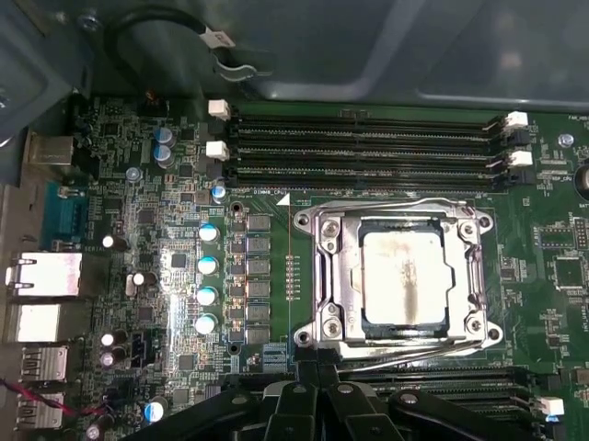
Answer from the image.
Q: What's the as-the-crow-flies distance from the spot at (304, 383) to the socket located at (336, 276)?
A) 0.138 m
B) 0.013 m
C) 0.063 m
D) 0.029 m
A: C
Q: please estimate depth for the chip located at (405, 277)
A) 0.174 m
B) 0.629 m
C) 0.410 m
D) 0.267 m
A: A
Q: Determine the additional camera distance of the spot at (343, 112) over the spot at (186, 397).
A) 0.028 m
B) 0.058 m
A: A
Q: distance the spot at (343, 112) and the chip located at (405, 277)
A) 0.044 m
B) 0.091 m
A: B
